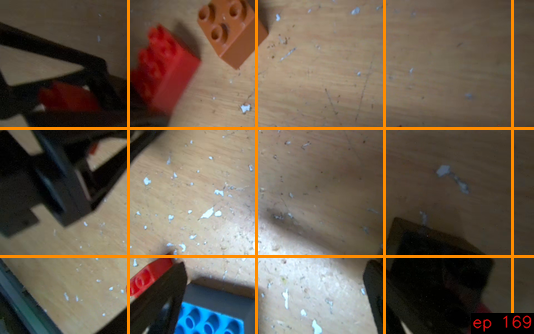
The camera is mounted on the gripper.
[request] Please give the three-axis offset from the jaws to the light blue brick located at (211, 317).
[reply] 4.0 cm left; 5.4 cm down; 0.7 cm forward.
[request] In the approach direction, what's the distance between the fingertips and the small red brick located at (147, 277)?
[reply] About 3.2 cm.
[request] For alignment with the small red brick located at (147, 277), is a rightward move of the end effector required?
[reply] No.
